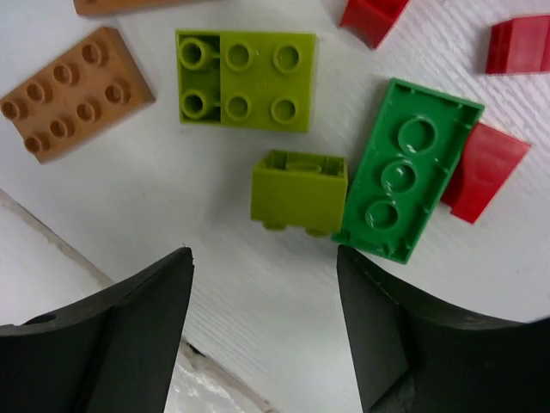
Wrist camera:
From the camera's view, is the claim 'the green brick @ 423,128 is not left of the lime brick @ 298,188' mistaken? -> no
If a perception system reported the green brick @ 423,128's side relative to the gripper in the camera view without error, which side would it report, left or right? -> right
